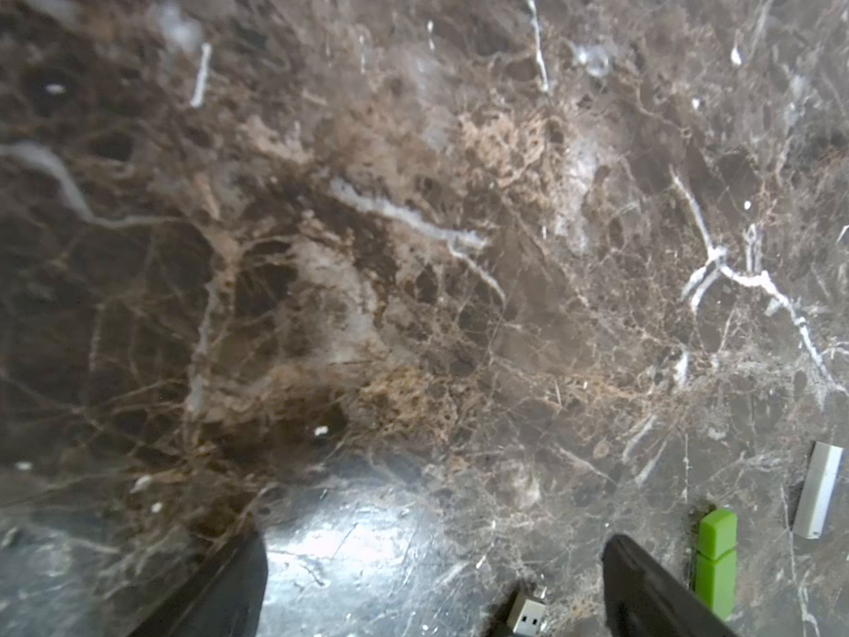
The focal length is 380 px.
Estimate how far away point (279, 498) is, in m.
0.099
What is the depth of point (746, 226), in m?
0.174
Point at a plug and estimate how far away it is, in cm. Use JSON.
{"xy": [526, 616], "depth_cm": 13.9}
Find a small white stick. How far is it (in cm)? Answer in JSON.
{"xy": [820, 497], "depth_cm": 23.2}
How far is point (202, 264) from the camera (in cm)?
8.5
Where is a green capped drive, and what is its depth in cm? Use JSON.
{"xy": [718, 559], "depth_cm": 18.6}
